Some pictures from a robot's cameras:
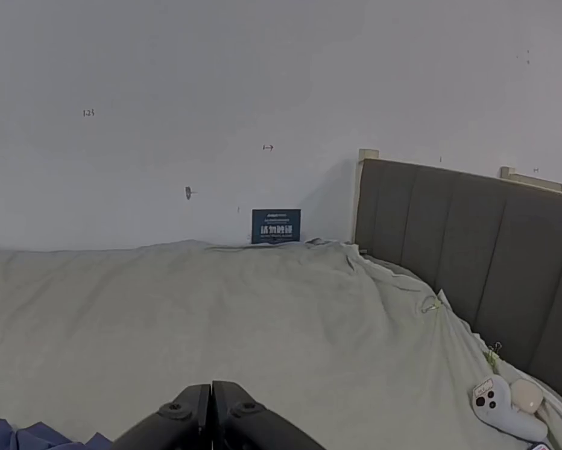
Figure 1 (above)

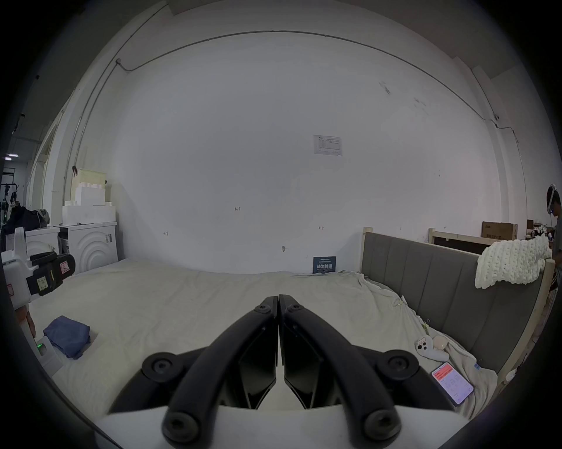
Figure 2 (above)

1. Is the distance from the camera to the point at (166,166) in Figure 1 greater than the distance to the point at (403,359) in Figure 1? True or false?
True
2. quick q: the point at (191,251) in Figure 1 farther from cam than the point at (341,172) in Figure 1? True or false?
False
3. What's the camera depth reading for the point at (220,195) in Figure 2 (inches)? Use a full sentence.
The distance between the lens and the point at (220,195) in Figure 2 is 46.2 inches.
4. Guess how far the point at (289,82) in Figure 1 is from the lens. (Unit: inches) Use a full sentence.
The photo places the point at (289,82) in Figure 1 at a depth of 44.8 inches.
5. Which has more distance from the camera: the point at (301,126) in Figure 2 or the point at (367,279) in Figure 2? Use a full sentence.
Out of the point at (367,279) in Figure 2 and the point at (301,126) in Figure 2, the one further from the camera is the point at (301,126) in Figure 2.
